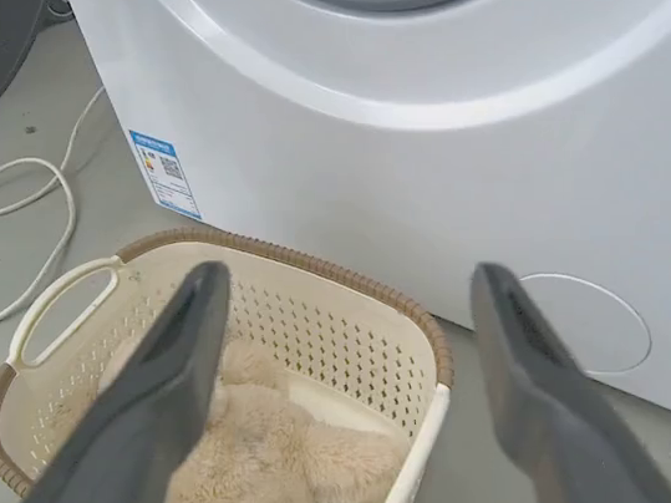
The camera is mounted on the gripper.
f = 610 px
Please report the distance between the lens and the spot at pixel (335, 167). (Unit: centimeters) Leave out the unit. 51.1
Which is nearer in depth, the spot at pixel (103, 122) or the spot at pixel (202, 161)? spot at pixel (202, 161)
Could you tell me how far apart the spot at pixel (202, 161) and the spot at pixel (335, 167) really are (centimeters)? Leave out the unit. 17.5
